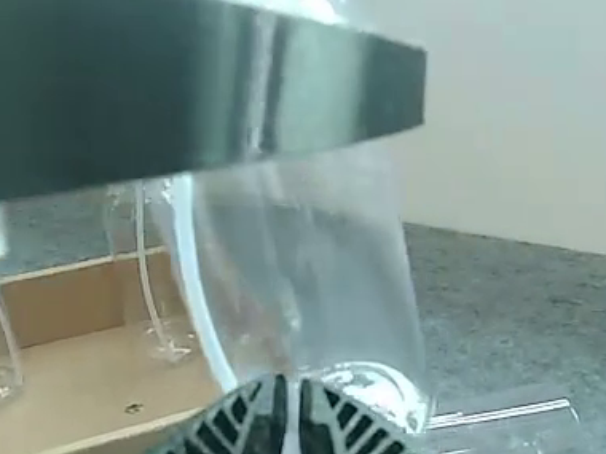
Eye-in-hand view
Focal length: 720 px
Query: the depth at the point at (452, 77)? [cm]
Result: I'd say 44.2 cm.
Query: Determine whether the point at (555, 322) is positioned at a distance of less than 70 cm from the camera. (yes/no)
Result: Yes.
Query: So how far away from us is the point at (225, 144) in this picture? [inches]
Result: Depth: 2.9 in.
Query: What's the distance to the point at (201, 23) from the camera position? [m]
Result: I'd estimate 0.071 m.
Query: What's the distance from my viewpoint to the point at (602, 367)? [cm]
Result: Maybe 33.2 cm.
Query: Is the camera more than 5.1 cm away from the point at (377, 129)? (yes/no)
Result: Yes.
